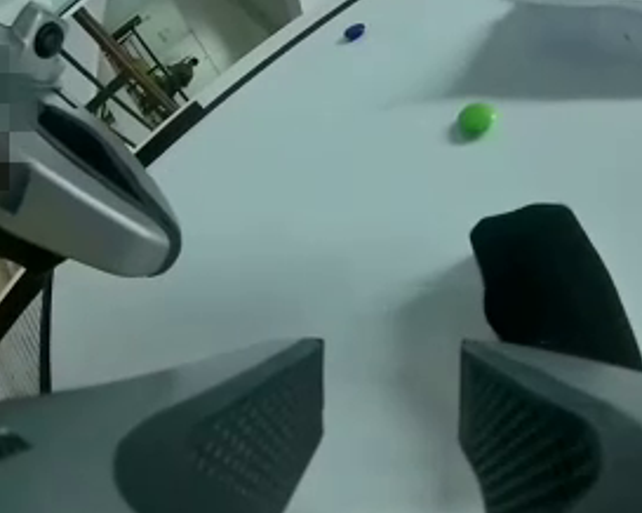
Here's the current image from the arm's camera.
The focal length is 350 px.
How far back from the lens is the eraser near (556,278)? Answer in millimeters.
Around 131 mm.
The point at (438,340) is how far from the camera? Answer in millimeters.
Around 185 mm.
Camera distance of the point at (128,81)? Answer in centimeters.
Around 169.3 cm.
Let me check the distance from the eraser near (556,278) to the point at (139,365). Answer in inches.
Around 11.9 in.
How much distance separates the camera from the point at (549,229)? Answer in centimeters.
Around 14.5 cm.
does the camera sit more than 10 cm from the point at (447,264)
Yes.
